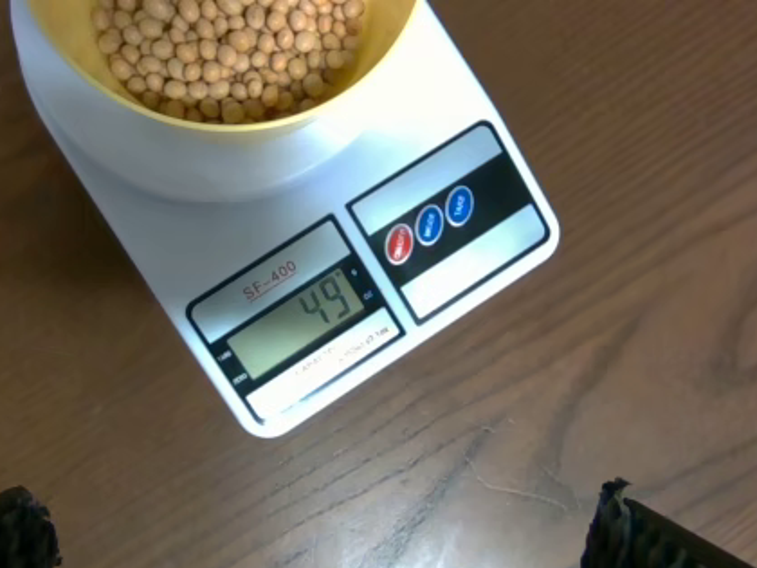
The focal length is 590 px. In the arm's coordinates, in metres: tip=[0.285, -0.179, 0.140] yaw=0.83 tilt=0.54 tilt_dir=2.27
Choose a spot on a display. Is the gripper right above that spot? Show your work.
Display: pixel (292, 325)
Spot straight below the gripper: (293, 433)
Gap right in the picture ≈ -0.001 m
Gap up in the picture ≈ 0.043 m
Picture right, in the arm's axes = (cos(yaw), sin(yaw)) = (cos(0.83), sin(0.83)) = (0.675, 0.738)
Picture up, in the arm's axes = (-sin(yaw), cos(yaw)) = (-0.738, 0.675)
Move = gap right × picture right + gap up × picture up = -0.001 × (0.675, 0.738) + 0.043 × (-0.738, 0.675) = (-0.032, 0.028) m
Goal = tip + move = (0.285, -0.179) + (-0.032, 0.028) = (0.253, -0.151) m
Distance to move = √((-0.032)² + 0.028²) = 0.043 m
Lined up (within 0.02 m)? 0.043 ≥ 0.02, so no
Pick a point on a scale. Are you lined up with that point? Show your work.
Scale: pixel (309, 276)
Spot straight below the gripper: (293, 433)
Gap right in the picture ≈ 0.005 m
Gap up in the picture ≈ 0.061 m
Picture right, in the arm's axes = (cos(yaw), sin(yaw)) = (cos(0.83), sin(0.83)) = (0.675, 0.738)
Picture up, in the arm's axes = (-sin(yaw), cos(yaw)) = (-0.738, 0.675)
Move = gap right × picture right + gap up × picture up = 0.005 × (0.675, 0.738) + 0.061 × (-0.738, 0.675) = (-0.042, 0.045) m
Goal = tip + move = (0.285, -0.179) + (-0.042, 0.045) = (0.243, -0.134) m
Distance to move = √((-0.042)² + 0.045²) = 0.062 m
Lined up (within 0.02 m)? 0.062 ≥ 0.02, so no
